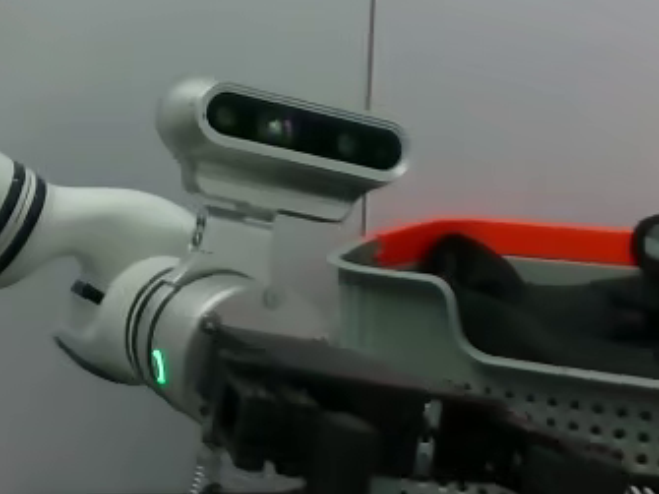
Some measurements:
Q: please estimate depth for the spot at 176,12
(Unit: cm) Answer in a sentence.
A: The picture puts the spot at 176,12 at a depth of 78.7 cm.
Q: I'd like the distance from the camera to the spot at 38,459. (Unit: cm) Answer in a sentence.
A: The z-distance from the camera to the spot at 38,459 is 81.3 cm.
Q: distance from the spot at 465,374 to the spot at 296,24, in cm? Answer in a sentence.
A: The spot at 296,24 lies at a distance from the spot at 465,374 of about 30.8 cm.
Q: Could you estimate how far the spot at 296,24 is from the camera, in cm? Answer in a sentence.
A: Measured from the camera, the spot at 296,24 is 80.2 cm away.
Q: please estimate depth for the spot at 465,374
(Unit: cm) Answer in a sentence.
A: Seen from the camera, the spot at 465,374 lies at a depth of 59.8 cm.
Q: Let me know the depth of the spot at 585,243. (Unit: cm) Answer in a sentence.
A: Looking through the camera, the spot at 585,243 is about 83.4 cm away.
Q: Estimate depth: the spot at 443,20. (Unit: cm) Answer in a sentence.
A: The spot at 443,20 sits 81.9 cm from the camera.
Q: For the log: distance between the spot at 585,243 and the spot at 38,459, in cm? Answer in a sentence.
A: In the real scene, the spot at 585,243 and the spot at 38,459 are separated by 40.2 cm, point to point.
